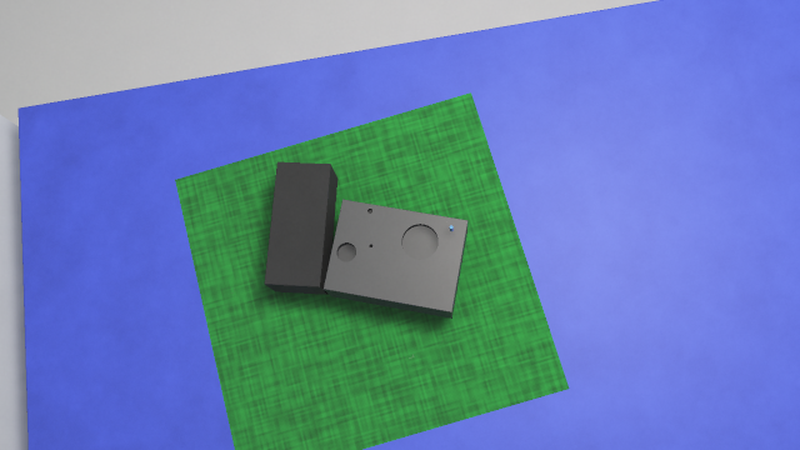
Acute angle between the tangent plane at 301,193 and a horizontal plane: 0 deg
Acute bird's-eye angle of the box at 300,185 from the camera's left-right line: 86 deg
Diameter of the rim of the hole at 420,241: 0.042 meters
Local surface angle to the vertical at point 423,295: 90 deg
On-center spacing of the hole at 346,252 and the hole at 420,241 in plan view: 0.085 meters
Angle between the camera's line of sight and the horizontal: 76 deg
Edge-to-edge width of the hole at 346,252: 0.023 meters
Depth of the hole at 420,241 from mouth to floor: 0.009 meters
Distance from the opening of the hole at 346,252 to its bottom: 0.010 meters
